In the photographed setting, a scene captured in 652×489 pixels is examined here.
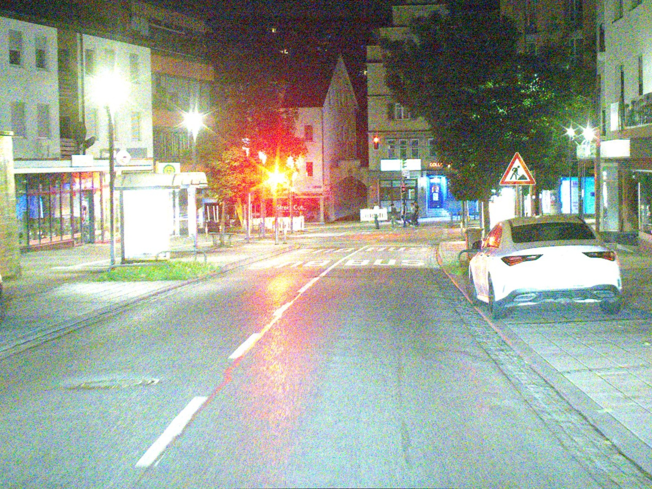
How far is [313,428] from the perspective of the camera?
10.2 m

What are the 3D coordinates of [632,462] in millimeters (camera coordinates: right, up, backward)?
(1997, -1411, -9086)

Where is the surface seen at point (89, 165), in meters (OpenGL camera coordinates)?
(-9.13, 3.03, -53.90)

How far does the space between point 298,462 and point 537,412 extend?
10.7 feet

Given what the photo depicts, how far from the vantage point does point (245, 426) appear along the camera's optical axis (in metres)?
10.2

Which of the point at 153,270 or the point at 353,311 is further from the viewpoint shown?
the point at 153,270

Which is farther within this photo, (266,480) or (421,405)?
(421,405)

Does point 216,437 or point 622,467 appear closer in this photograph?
point 622,467

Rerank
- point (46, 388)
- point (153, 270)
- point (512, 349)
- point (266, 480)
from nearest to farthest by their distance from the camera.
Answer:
1. point (266, 480)
2. point (46, 388)
3. point (512, 349)
4. point (153, 270)

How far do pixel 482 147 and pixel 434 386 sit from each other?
21.0m

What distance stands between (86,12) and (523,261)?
57032mm

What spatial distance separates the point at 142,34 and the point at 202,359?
6084cm

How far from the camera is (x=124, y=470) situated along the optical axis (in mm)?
8473

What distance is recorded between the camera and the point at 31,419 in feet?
35.5

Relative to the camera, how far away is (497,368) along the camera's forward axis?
1456cm

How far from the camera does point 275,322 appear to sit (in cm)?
2018

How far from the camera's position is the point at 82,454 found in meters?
9.11

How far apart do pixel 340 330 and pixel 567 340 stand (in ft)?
10.6

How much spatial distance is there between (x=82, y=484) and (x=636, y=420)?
179 inches

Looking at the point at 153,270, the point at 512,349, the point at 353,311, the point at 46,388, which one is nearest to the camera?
the point at 46,388

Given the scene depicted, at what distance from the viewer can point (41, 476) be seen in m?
8.39

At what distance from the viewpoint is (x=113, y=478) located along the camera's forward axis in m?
8.21

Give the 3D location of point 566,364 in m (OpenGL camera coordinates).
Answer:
(2.53, -1.25, -14.66)
